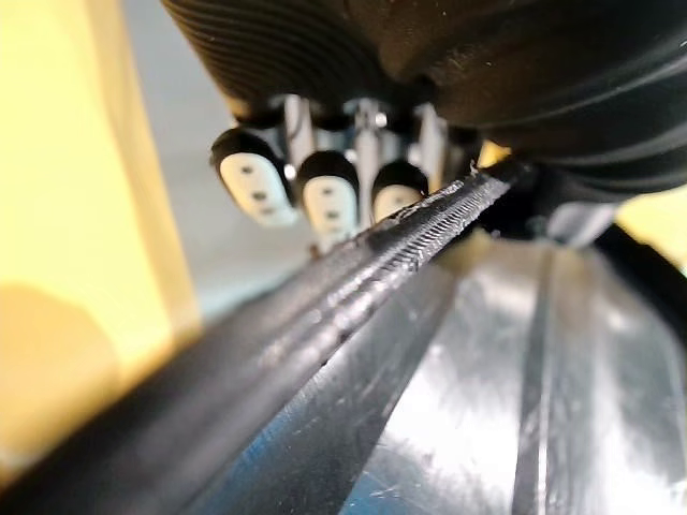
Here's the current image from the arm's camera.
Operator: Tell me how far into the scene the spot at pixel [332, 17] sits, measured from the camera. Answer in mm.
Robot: ~66 millimetres.
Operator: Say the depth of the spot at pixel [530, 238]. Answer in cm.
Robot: ~12.2 centimetres.
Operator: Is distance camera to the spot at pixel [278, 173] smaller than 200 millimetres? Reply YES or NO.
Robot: YES.
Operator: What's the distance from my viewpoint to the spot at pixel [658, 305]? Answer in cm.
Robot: ~14.6 centimetres.
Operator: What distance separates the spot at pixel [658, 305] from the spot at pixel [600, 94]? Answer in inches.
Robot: ~5.7 inches.
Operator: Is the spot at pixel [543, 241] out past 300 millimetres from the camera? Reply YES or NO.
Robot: NO.
